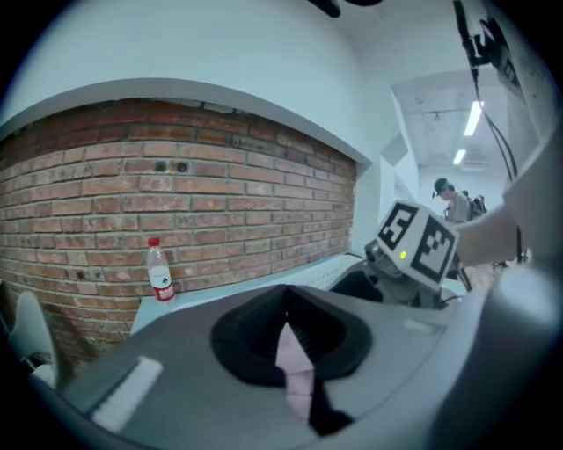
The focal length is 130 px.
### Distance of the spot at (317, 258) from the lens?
Around 0.770 metres.

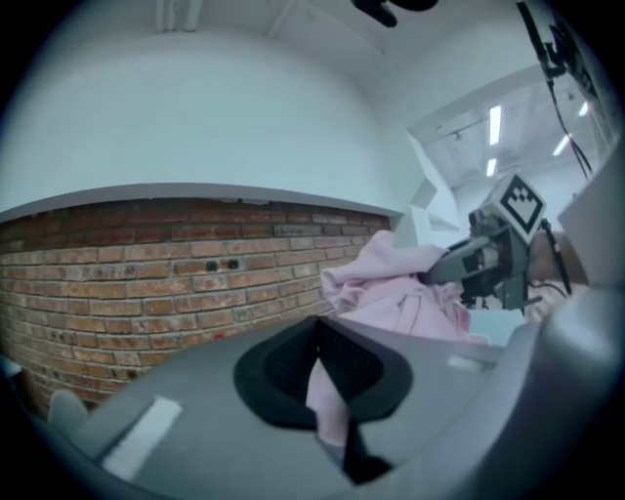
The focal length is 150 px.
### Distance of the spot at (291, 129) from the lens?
Around 0.517 metres.

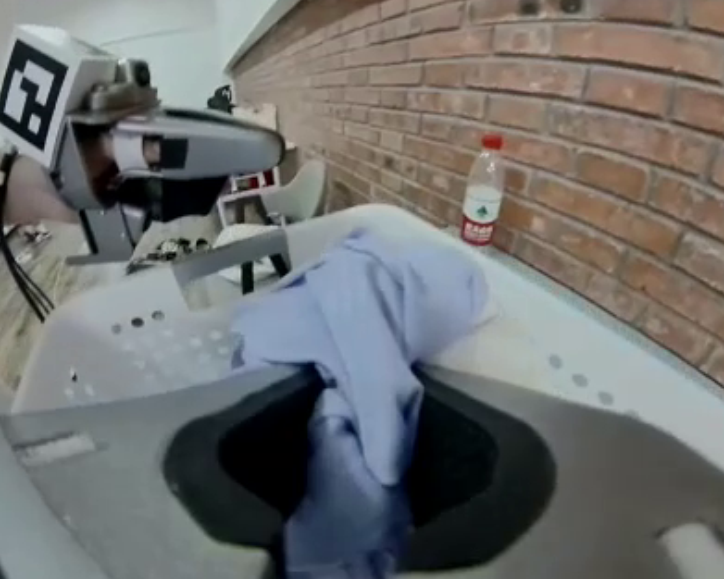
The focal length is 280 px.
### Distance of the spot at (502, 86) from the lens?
Around 0.366 metres.

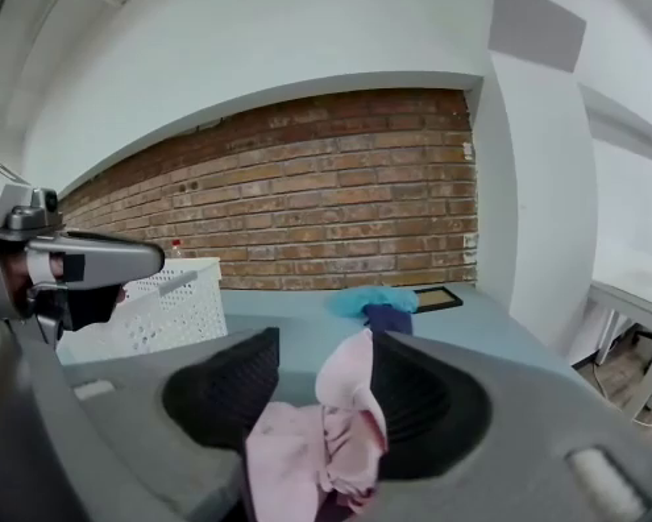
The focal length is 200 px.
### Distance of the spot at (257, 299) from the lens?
Around 0.689 metres.

